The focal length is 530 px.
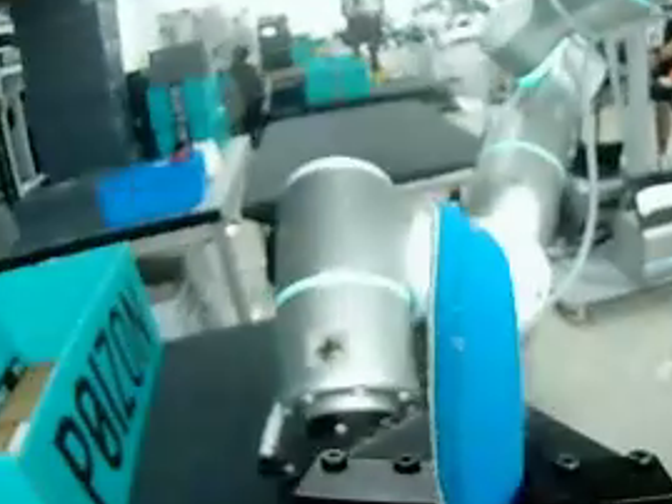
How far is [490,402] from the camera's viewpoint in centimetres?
8.7

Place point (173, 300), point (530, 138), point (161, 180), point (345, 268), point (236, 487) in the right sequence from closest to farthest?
point (345, 268) → point (236, 487) → point (530, 138) → point (161, 180) → point (173, 300)

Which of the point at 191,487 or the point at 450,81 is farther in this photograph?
the point at 450,81

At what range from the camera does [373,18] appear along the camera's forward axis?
4.575 ft

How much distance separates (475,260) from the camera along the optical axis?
0.10m

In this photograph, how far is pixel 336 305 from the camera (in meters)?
0.36

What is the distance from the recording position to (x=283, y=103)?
4747 millimetres

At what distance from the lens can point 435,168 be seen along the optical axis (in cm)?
137.2

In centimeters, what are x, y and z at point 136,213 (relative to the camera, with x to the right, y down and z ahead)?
(-61.0, -10.5, 151.4)

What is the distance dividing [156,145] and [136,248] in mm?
620

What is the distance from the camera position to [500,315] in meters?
0.09

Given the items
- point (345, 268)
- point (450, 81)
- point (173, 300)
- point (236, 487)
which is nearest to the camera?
point (345, 268)

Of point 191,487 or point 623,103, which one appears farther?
point 623,103

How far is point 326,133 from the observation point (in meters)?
2.07

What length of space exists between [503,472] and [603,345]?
1.82 m

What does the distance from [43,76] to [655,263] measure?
236.5 cm

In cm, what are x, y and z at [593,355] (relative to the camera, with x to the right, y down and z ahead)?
(85.5, 36.7, 161.9)

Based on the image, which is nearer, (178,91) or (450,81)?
(178,91)

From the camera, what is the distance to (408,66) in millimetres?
4407

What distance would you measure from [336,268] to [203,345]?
0.42m

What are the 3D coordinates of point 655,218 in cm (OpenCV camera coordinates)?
(118.0, -11.9, 170.7)

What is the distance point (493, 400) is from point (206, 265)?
198.1 cm

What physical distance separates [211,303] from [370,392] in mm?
1685
